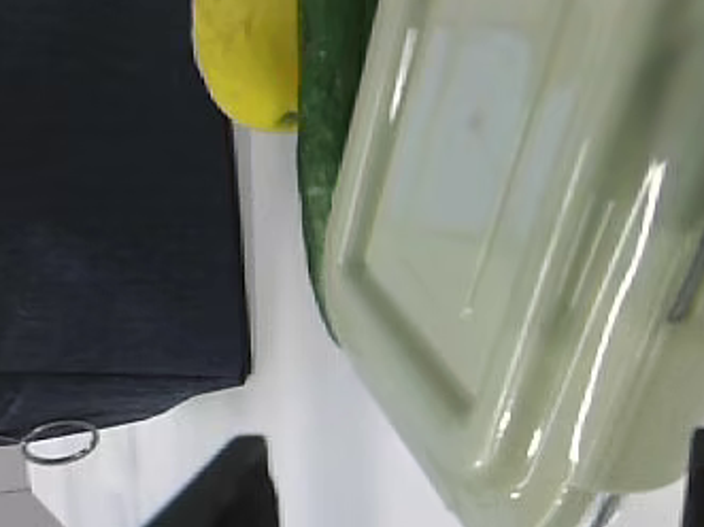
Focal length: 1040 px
(1) Can you tell me whether pixel (x=581, y=71) or pixel (x=403, y=294) is closer to the camera?
Solution: pixel (x=581, y=71)
(2) Can you tell me whether pixel (x=349, y=103) or pixel (x=105, y=345) is closer to the camera?
Solution: pixel (x=349, y=103)
(3) Can you tell me whether pixel (x=45, y=404) or pixel (x=462, y=317) is closer to the camera?
Solution: pixel (x=462, y=317)
(4) At what distance from the camera does pixel (x=164, y=525) appear? No need to be exact.
Solution: 4 inches
